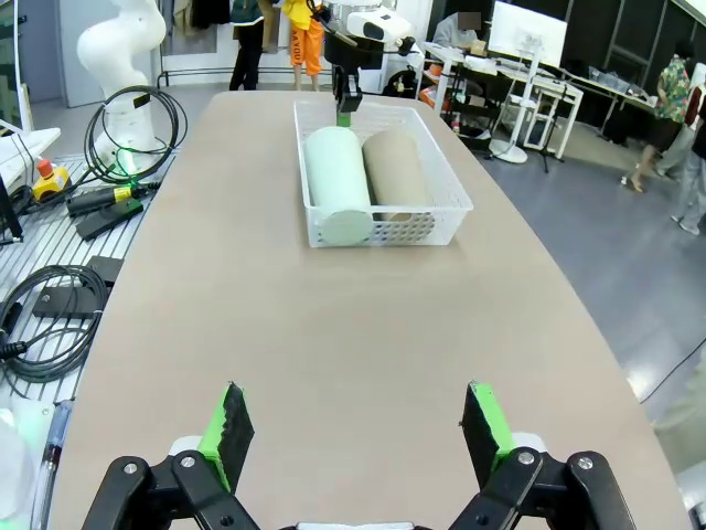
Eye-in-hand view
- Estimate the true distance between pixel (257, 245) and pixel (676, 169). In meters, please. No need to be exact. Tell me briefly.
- Pixel (676, 169) lies at a distance from pixel (257, 245) of about 4.98 meters.
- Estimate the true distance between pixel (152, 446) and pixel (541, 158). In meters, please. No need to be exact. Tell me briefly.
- Pixel (541, 158) lies at a distance from pixel (152, 446) of about 3.59 meters.
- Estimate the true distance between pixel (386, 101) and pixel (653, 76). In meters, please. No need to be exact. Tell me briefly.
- Pixel (653, 76) lies at a distance from pixel (386, 101) of about 5.37 meters.
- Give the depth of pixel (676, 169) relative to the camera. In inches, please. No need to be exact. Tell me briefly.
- Pixel (676, 169) has a depth from the camera of 134 inches.
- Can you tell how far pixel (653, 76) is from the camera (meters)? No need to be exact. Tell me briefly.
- Pixel (653, 76) lies at roughly 3.82 meters from the camera.
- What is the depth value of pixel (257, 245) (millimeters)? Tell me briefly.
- In this image, the depth of pixel (257, 245) is roughly 496 millimeters.
